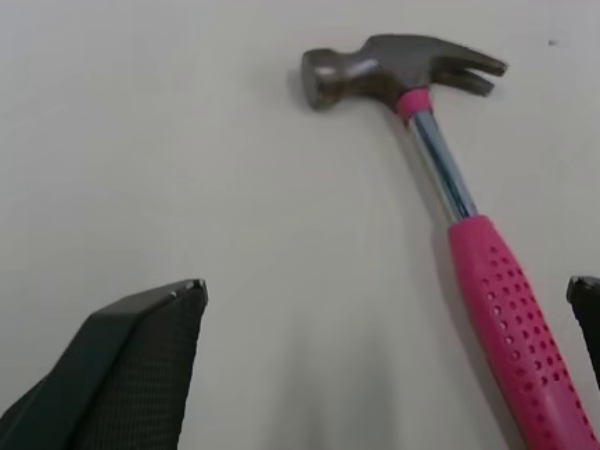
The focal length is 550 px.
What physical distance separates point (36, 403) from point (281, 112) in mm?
150

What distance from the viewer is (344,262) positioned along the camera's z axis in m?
0.17

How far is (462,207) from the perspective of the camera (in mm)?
173

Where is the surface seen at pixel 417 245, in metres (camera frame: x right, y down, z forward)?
(0.039, 0.007, 0.178)

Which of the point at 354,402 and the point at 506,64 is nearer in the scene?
the point at 354,402

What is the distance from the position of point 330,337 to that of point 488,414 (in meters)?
0.05

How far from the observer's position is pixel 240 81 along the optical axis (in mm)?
202

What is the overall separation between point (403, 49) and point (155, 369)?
0.506 ft

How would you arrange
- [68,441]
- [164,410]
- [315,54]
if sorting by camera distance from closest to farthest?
[68,441] < [164,410] < [315,54]

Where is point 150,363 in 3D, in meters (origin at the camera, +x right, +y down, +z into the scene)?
(-0.021, 0.019, 0.077)

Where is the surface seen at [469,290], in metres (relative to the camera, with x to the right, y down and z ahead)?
(0.052, 0.020, 0.163)

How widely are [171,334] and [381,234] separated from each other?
0.344 feet

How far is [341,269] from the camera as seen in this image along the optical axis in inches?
6.83

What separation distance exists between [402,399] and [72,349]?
0.11 metres

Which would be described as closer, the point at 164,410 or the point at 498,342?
the point at 164,410

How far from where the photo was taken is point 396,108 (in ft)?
0.65

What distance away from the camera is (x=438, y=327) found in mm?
167

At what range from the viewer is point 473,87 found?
0.673 ft

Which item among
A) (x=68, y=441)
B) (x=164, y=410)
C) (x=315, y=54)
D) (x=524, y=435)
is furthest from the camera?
(x=315, y=54)

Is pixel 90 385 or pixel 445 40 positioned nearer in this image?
pixel 90 385

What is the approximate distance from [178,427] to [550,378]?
0.11m

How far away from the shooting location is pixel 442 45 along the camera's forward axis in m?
0.20

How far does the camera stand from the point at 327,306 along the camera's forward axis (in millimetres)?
168
